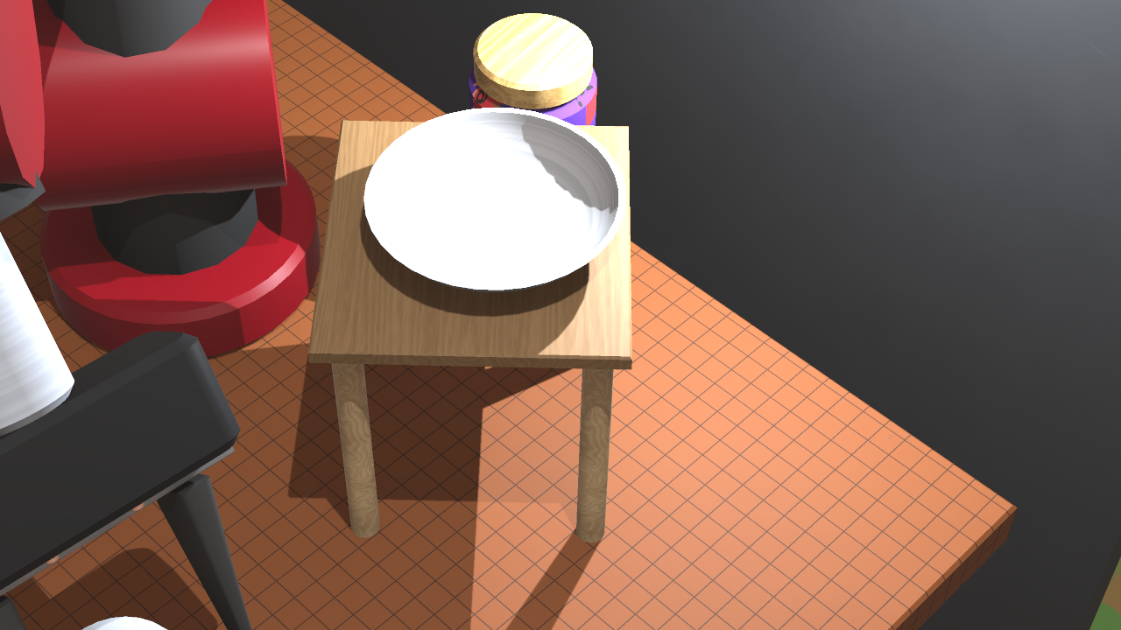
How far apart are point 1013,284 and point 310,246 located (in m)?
0.378

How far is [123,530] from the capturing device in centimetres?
83.2

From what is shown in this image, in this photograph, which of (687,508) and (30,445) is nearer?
(30,445)

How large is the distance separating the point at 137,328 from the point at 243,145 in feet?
0.388

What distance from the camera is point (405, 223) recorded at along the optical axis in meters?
0.763

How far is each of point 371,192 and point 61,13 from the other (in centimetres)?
17.2

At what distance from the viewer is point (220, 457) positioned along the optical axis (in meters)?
0.651

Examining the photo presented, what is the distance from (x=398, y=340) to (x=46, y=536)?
180 millimetres

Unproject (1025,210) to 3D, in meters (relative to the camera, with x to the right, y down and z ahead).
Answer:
(0.242, -0.055, 0.944)

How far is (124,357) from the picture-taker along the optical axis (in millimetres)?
632

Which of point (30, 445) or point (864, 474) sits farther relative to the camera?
point (864, 474)

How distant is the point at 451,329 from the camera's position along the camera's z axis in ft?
2.405

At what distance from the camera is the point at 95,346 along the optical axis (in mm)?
907

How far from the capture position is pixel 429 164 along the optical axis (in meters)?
0.784

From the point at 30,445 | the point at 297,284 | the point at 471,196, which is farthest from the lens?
the point at 297,284

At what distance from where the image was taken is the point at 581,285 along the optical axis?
0.751 m

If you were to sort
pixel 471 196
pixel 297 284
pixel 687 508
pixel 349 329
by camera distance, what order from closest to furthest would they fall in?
pixel 349 329, pixel 471 196, pixel 687 508, pixel 297 284

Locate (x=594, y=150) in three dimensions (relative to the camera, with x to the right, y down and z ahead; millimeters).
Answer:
(14, -71, 776)

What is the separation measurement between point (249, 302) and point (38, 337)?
290 mm

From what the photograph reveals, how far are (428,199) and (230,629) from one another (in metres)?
0.211

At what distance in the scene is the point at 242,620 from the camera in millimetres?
654

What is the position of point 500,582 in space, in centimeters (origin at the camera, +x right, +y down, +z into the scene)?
(-2.7, 12.1, 81.7)
